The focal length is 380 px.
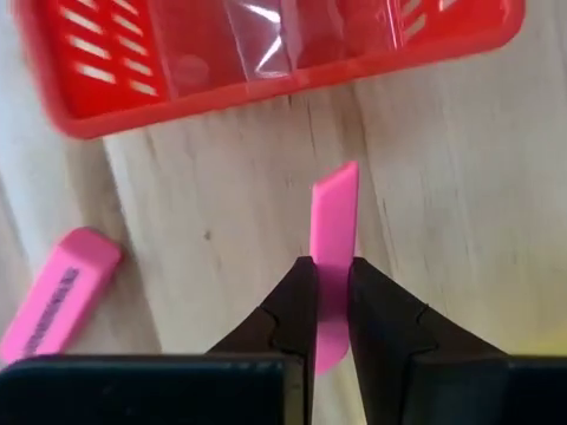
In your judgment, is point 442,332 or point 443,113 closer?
point 442,332

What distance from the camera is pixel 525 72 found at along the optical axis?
0.141 meters

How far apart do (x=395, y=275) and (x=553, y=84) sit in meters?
0.094

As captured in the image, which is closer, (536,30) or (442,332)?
(442,332)

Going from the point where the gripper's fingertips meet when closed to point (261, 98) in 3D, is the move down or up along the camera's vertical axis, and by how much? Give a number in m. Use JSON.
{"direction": "up", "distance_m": 0.047}

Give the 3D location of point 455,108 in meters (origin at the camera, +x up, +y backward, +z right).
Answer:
(0.040, -0.143, 0.065)

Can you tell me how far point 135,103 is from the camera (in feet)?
0.396

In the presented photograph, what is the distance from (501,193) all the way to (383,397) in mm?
108

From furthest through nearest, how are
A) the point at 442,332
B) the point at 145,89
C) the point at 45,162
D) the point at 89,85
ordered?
the point at 45,162 > the point at 145,89 > the point at 89,85 > the point at 442,332

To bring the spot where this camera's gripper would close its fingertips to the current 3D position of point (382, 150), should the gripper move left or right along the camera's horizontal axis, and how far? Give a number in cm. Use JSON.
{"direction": "right", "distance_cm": 2.5}

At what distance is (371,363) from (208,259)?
0.090 meters

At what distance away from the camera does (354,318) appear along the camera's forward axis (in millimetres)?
89

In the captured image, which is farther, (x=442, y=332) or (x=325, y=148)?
(x=325, y=148)

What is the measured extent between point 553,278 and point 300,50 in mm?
134

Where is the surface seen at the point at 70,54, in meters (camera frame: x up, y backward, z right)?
(0.040, -0.098, -0.054)

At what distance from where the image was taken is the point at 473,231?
5.83 inches

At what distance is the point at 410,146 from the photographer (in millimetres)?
145

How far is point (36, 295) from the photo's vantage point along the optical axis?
14.5cm

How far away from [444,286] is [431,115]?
0.222 ft

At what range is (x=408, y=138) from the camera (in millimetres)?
145

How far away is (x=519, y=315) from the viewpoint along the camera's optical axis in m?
0.151

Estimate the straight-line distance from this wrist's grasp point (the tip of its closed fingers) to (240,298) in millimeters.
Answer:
57

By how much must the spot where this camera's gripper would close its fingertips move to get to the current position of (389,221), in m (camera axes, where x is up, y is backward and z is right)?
(0.017, -0.040, 0.028)

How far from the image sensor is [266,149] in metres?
0.148

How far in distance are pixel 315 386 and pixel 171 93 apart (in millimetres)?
129

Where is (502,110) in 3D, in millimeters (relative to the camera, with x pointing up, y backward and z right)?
(39, -143, 84)

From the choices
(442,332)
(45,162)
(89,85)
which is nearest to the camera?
(442,332)
